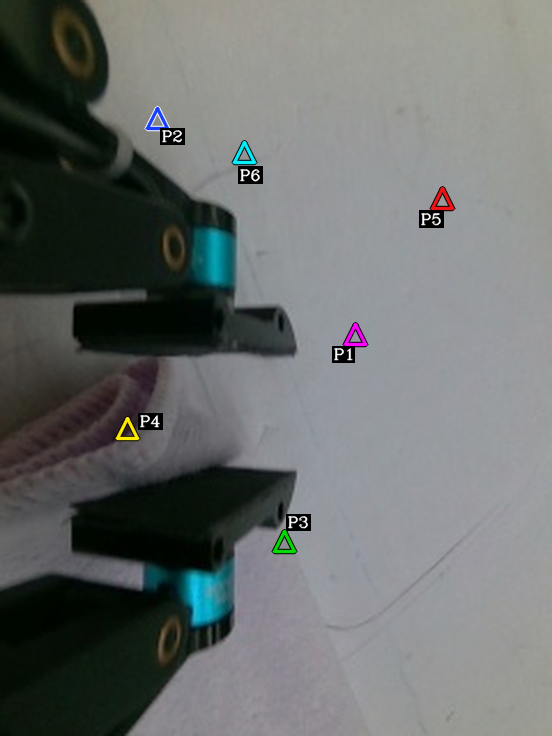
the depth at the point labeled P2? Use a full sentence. The z-distance from the camera to the point labeled P2 is 11.6 cm.
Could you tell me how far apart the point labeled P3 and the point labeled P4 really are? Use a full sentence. The vector from the point labeled P3 to the point labeled P4 has a length of 7.2 cm.
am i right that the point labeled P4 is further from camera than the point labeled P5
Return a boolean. false
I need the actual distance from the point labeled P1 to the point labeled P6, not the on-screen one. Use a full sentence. The estimated distance from the point labeled P6 to the point labeled P1 is 6.0 cm.
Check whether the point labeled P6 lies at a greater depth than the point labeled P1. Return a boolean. false
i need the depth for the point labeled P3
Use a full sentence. Along the camera's viewing axis, the point labeled P3 is 14.1 cm out.
